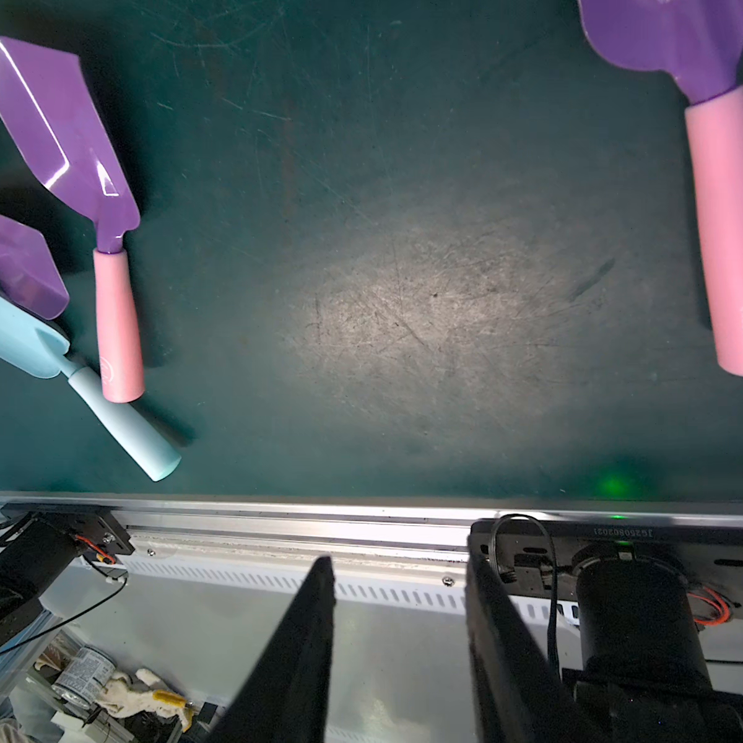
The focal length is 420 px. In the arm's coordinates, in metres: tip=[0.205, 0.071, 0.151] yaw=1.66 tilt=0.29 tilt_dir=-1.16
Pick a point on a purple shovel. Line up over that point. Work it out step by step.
Purple shovel: pixel (29, 75)
Where the gripper would land: (471, 300)
Error right in the image ≈ -0.223 m
Error up in the image ≈ 0.092 m
Image right, in the arm's axes = (cos(yaw), sin(yaw)) = (cos(1.66), sin(1.66)) = (-0.089, 0.996)
Image up, in the arm's axes = (-sin(yaw), cos(yaw)) = (-0.996, -0.089)
Move = error right × image right + error up × image up = -0.223 × (-0.089, 0.996) + 0.092 × (-0.996, -0.089) = (-0.072, -0.230) m
Target = tip + move = (0.205, 0.071) + (-0.072, -0.230) = (0.133, -0.159) m
Distance to move = √((-0.072)² + (-0.230)²) = 0.241 m
Lined up already (within 0.02 m)? 0.241 ≥ 0.02, so no
